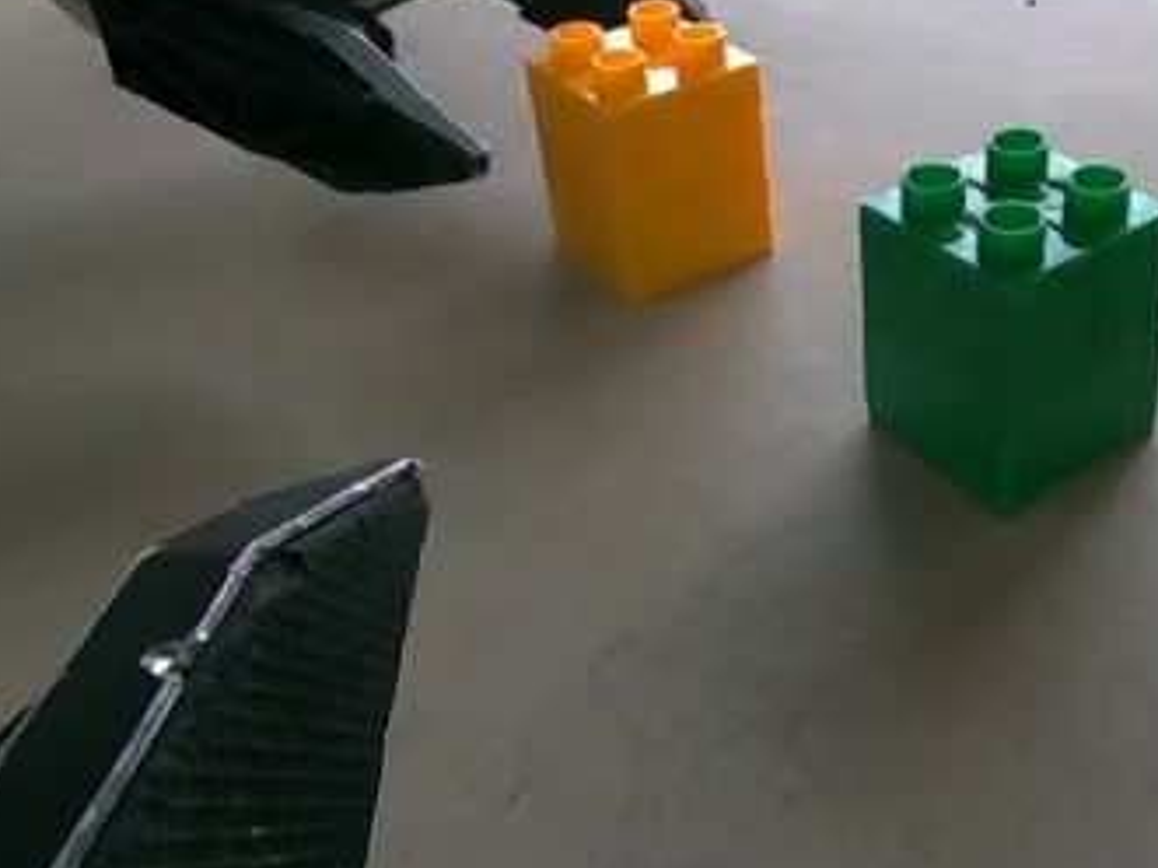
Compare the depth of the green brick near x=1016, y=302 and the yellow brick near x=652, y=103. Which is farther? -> The yellow brick is the farther one.
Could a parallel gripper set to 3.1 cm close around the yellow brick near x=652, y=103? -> no
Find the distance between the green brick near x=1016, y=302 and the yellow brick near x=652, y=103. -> About 8.3 cm.
